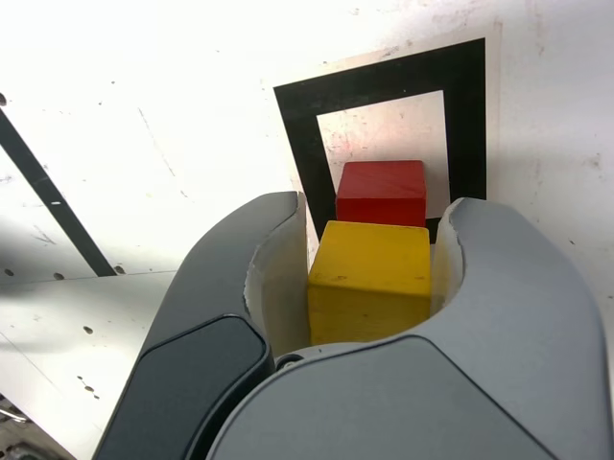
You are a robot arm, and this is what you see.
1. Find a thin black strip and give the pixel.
48,192
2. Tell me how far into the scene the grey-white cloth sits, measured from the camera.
I can't find the grey-white cloth in this picture.
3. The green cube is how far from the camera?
I don't see any green cube in this image.
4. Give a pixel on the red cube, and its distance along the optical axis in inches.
383,192, 6.8 inches
